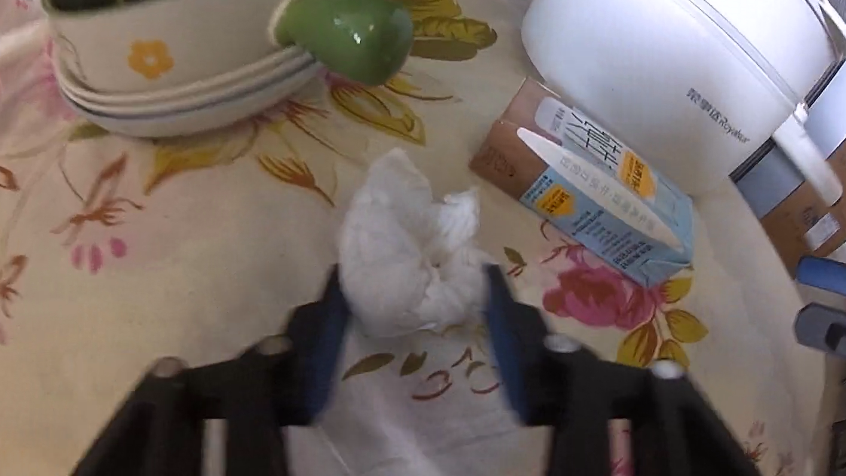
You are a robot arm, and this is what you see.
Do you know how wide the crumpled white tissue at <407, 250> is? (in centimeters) About 4.4 centimeters
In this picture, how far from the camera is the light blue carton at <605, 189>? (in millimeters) About 143 millimeters
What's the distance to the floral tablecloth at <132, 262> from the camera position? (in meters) About 0.105 meters
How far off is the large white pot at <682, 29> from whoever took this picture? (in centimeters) About 13.7 centimeters
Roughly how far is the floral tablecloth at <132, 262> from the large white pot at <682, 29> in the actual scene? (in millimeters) About 264 millimeters
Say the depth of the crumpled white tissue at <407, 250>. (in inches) About 4.0 inches
